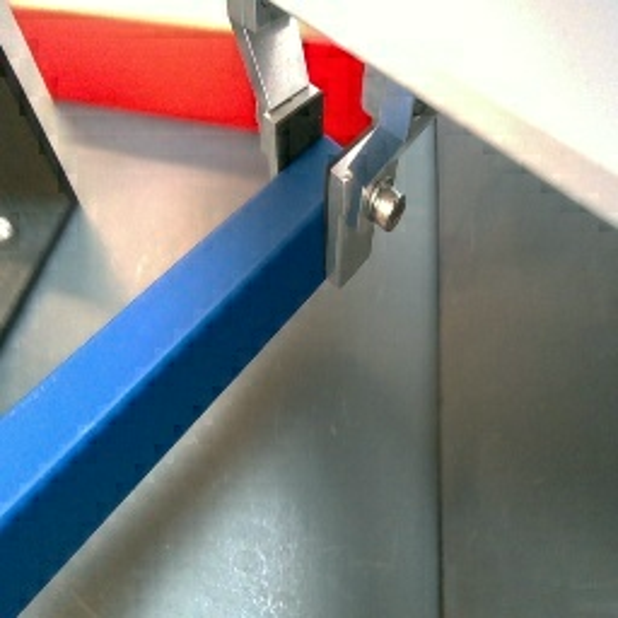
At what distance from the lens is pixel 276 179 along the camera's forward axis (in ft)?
0.450

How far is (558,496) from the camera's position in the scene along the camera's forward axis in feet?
0.369

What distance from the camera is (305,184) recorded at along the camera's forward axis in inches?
5.29

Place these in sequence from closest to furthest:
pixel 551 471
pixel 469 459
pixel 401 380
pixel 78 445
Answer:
pixel 78 445
pixel 551 471
pixel 469 459
pixel 401 380

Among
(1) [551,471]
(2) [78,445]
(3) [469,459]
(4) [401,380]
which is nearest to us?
(2) [78,445]

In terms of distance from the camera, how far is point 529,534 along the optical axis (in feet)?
0.377

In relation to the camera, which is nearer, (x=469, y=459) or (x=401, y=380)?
(x=469, y=459)

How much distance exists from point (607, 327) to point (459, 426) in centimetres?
5.4

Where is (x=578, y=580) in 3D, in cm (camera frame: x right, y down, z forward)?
(7.5, 5.6, 10.2)

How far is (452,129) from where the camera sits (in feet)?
0.738

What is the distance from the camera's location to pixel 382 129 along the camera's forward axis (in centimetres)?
10.7

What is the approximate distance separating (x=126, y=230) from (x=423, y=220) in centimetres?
16.9

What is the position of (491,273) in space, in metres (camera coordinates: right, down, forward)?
(0.082, -0.011, 0.162)

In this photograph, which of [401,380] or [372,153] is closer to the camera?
[372,153]

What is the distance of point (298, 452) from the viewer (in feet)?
0.519

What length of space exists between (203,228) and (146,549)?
125 mm

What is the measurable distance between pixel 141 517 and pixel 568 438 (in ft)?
0.504

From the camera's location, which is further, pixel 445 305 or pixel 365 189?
pixel 445 305

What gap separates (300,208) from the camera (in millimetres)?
128

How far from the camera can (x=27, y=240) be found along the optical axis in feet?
0.666

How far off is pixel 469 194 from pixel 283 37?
11.5cm

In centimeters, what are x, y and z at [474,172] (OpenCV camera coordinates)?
(9.0, -5.3, 19.5)

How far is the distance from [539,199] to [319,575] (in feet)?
0.474
